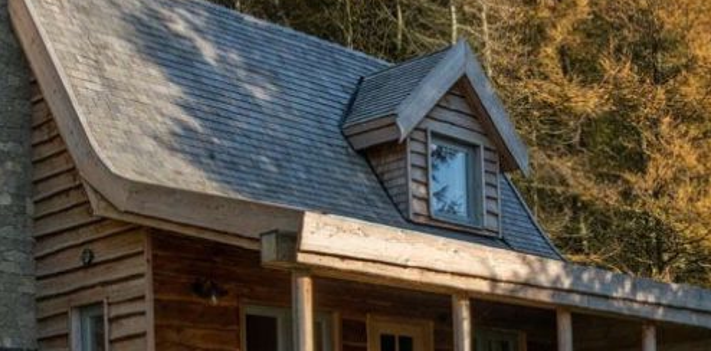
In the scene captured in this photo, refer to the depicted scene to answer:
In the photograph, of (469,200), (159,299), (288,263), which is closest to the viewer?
(288,263)

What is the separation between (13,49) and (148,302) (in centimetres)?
345

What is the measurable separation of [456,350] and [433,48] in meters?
14.6

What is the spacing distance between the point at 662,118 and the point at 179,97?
11344 mm

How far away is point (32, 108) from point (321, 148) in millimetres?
3498

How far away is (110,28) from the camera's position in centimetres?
1459

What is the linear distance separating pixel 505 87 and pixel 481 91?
775 centimetres

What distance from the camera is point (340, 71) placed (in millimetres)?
17999

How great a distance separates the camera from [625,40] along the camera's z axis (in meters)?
24.4

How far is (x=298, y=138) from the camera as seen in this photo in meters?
15.5

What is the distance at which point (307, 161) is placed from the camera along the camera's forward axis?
1522cm

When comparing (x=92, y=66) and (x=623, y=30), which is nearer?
(x=92, y=66)

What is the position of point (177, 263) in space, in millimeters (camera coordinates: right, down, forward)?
(-1713, 854, 12763)

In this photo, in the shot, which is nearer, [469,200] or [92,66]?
[92,66]

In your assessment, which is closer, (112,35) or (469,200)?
(112,35)

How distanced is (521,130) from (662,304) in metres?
11.2

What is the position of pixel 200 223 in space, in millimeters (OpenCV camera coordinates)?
(-1308, 408, 11204)

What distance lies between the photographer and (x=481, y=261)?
12184mm

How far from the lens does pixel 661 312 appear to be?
580 inches

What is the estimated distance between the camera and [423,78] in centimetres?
1680

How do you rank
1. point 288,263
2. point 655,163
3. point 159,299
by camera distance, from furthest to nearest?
point 655,163, point 159,299, point 288,263

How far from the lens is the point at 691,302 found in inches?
595

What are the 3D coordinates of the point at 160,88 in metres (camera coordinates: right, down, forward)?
(-2.08, -0.93, 14.16)
